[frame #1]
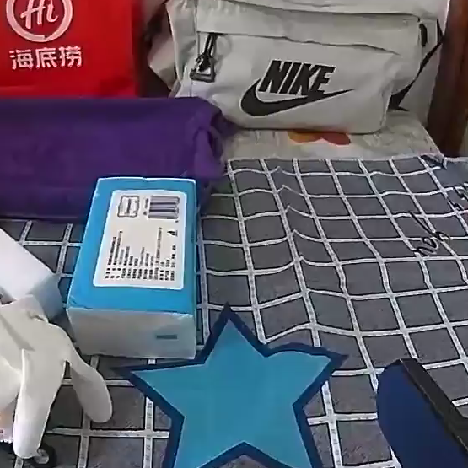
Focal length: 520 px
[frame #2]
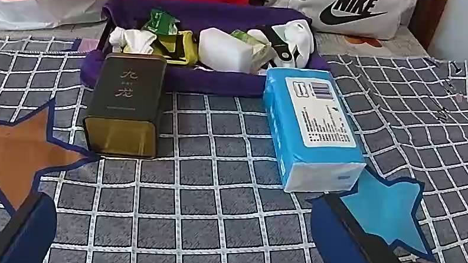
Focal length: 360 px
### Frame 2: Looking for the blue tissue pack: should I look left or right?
Right.

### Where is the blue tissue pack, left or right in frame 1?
Left.

